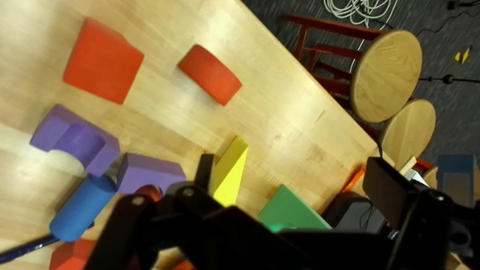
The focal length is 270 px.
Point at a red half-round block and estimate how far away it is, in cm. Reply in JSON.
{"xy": [210, 75], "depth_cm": 31.8}
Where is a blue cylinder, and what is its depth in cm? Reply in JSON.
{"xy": [83, 208], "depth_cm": 31.1}
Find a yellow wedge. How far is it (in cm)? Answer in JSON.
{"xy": [229, 174], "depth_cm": 37.2}
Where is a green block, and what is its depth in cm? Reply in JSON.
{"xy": [288, 210], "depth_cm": 46.5}
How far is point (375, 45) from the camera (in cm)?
95.2
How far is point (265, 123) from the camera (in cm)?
42.8
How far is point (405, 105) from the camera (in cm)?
118.6
